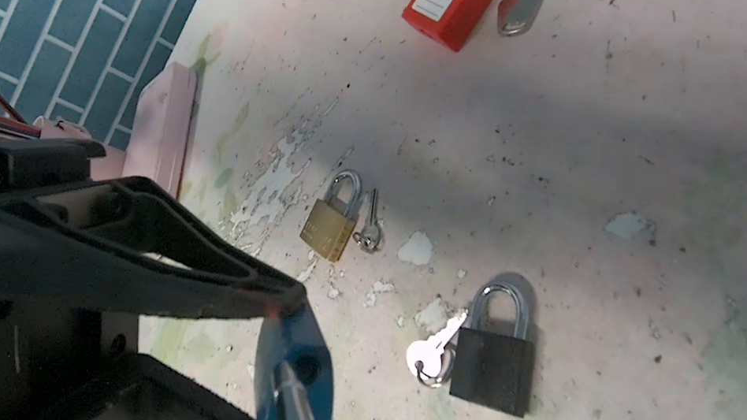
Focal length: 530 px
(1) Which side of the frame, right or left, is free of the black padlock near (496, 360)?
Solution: left
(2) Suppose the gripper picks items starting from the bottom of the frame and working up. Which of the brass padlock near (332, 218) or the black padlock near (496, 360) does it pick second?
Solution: the brass padlock
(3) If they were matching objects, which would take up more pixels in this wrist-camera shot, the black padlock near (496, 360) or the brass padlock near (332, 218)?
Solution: the black padlock
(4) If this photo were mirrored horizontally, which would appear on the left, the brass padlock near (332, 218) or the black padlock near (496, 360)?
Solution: the black padlock
